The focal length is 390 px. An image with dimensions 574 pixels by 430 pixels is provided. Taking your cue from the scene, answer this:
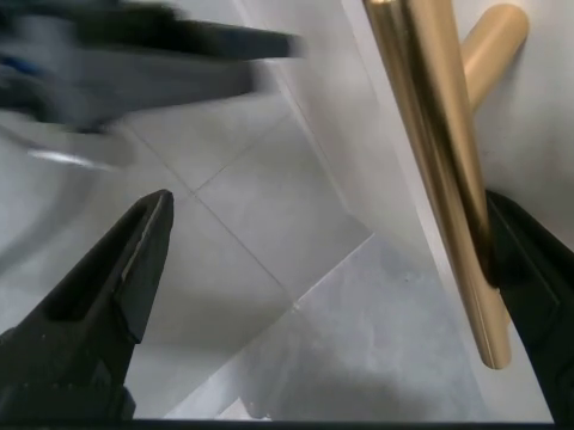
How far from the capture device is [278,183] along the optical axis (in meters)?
0.692

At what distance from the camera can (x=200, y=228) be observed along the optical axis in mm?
680

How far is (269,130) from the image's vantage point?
62.3cm

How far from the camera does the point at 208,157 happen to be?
1.994ft

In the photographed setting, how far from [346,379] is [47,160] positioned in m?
0.618

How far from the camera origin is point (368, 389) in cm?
71.7

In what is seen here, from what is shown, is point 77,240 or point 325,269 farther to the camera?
point 325,269

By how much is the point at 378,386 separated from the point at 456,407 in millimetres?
135

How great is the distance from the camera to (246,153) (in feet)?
2.067

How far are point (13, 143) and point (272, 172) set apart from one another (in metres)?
0.363

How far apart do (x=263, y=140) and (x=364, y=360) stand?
45.4 cm

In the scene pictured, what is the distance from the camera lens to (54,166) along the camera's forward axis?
0.526 metres

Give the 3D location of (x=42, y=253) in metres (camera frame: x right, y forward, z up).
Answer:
(-0.361, 0.586, -0.057)

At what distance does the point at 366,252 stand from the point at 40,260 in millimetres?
612

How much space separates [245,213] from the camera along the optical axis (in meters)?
0.699

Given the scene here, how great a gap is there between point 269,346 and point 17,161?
1.939ft

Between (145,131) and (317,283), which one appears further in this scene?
(317,283)

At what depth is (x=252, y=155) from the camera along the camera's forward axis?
0.638 m

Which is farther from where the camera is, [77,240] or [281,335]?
[281,335]

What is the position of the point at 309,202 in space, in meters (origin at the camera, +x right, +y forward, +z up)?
(0.043, 0.747, 0.024)

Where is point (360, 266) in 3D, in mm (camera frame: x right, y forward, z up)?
(162, 858, -113)
